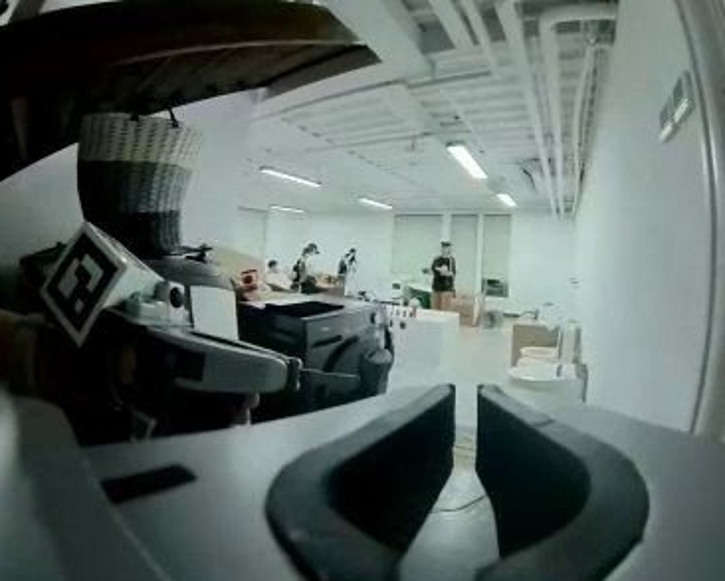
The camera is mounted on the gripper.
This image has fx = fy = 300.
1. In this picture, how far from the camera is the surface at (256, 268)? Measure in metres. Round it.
2.21 m
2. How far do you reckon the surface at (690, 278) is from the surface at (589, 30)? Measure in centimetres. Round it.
134 cm
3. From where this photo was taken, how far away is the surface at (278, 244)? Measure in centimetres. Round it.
497 cm
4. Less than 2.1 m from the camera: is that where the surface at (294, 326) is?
yep
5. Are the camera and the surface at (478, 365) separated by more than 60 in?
yep
